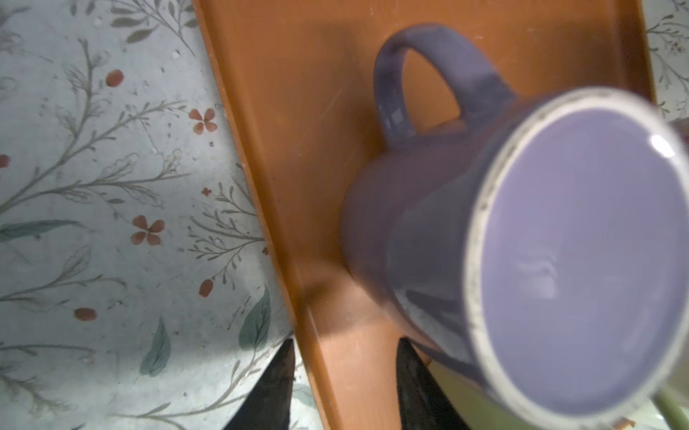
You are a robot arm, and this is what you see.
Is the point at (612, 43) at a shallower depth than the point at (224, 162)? No
